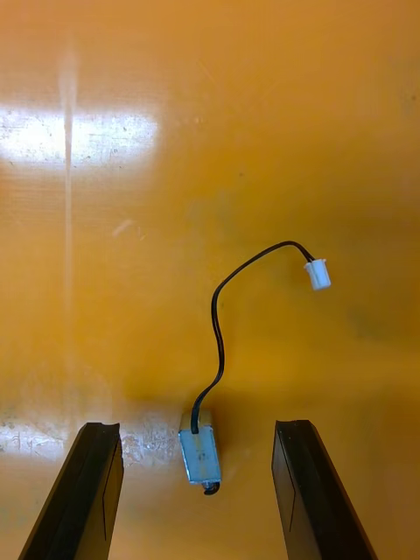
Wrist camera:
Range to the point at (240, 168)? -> I'd say 4.0 inches.
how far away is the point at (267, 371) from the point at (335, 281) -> Around 1.5 inches, point to point.
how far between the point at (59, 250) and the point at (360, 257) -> I get 3.7 inches.
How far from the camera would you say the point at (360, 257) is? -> It's roughly 4.2 inches from the lens.
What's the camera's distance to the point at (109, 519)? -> Looks like 3.4 inches.
